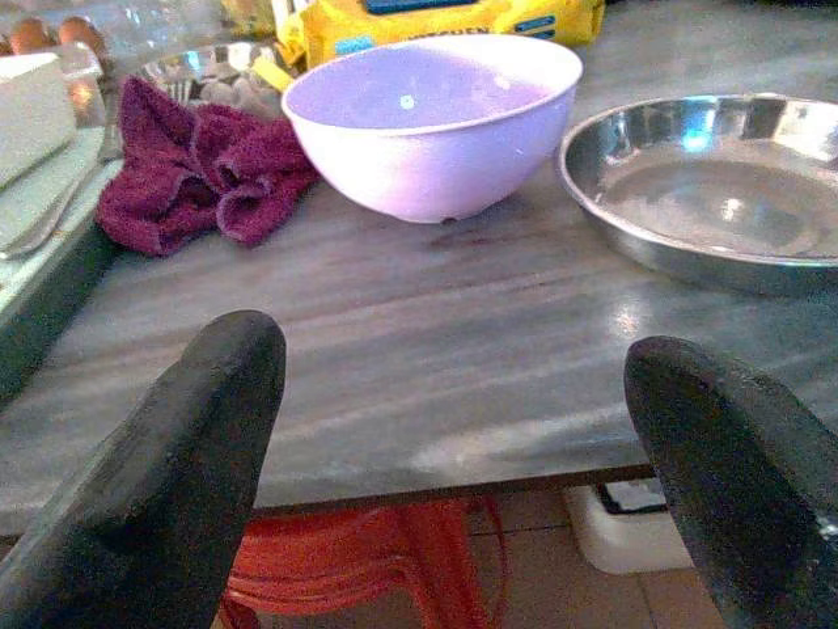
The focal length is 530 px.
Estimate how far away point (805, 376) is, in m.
0.17
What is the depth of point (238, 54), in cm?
49.3
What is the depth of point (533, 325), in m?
0.20
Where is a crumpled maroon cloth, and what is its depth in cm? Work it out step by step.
Position in the image: (198, 177)
Edges: (123, 160), (295, 209)
Apparent size = √((295 − 123)² + (209 − 160)²) = 179 px
True size ≈ 9.8 cm
Depth = focal length × true size ÷ apparent size = 530 × 9.8 ÷ 179 = 29.0 cm
